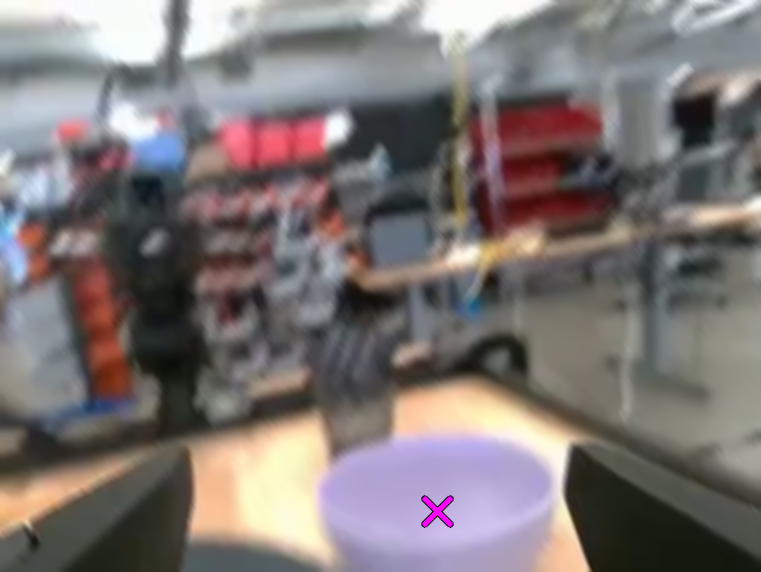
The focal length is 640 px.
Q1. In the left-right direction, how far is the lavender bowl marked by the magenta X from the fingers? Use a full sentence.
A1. Lining my fingers up with the lavender bowl marked by the magenta X takes a sideways move of 76 millimeters to the right.

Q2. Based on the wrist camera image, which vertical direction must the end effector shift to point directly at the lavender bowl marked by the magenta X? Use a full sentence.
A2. Judging by the wrist camera, the tool tip reaches alignment with the lavender bowl marked by the magenta X by moving down.

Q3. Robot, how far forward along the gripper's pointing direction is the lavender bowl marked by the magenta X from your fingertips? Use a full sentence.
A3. Depth-wise, along the approach, the lavender bowl marked by the magenta X lies in front of the fingers by 292 millimeters.

